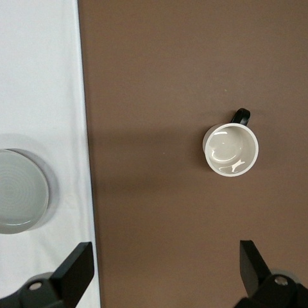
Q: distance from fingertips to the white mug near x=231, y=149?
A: 38.0cm
